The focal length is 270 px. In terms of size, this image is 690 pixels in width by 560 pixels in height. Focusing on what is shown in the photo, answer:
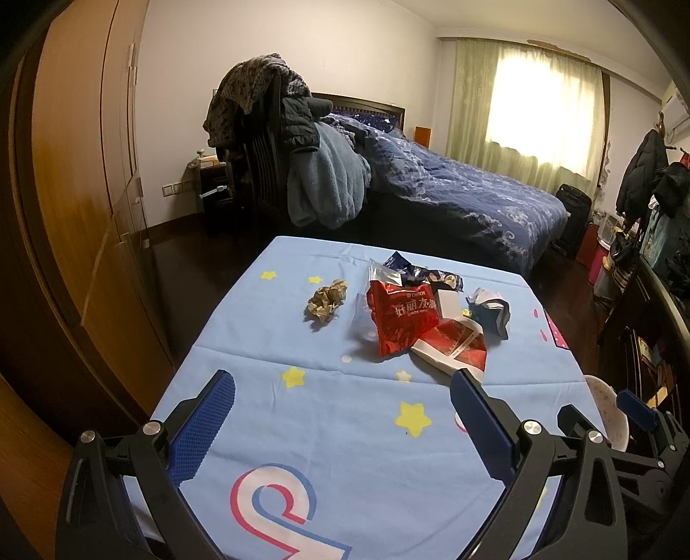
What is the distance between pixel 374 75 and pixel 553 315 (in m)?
2.841

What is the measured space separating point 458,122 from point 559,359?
3.635m

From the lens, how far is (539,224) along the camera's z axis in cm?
73.6

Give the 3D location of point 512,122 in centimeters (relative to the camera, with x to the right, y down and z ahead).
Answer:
(207.6, -210.0, 217.2)

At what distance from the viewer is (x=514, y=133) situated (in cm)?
221.9

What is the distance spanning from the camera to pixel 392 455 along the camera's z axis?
0.208 meters

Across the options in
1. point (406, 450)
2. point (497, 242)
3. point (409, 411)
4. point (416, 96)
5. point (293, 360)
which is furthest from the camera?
point (416, 96)

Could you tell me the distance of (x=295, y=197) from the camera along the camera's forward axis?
0.785 metres

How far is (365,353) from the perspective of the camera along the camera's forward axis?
12.17 inches

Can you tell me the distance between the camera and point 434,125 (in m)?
2.970

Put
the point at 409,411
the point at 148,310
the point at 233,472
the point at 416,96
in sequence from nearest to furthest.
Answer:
1. the point at 233,472
2. the point at 409,411
3. the point at 148,310
4. the point at 416,96

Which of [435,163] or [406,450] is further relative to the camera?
[435,163]

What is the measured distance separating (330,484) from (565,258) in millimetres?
3071

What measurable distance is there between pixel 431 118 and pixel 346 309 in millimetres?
3757

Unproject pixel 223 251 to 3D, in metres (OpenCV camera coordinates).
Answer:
(-0.757, -0.288, 1.581)

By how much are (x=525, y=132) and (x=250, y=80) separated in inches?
125.15

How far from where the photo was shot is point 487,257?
70.8 cm

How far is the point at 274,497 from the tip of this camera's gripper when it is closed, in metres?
0.148

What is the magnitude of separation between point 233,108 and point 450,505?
113.5 centimetres

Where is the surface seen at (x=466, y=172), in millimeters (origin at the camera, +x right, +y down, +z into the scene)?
(857, -844, 1514)

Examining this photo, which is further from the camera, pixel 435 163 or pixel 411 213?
pixel 435 163

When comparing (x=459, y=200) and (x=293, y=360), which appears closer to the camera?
(x=293, y=360)

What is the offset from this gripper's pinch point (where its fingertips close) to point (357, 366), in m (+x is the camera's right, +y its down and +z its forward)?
(0.019, 0.045, 0.162)

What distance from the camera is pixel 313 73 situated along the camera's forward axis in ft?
5.881

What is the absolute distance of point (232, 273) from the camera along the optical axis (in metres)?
1.394

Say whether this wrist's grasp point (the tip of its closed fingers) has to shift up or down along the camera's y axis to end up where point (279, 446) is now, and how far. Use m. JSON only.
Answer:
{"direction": "down", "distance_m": 0.101}

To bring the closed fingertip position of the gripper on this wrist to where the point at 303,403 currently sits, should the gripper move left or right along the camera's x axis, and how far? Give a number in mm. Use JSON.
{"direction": "left", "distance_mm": 37}
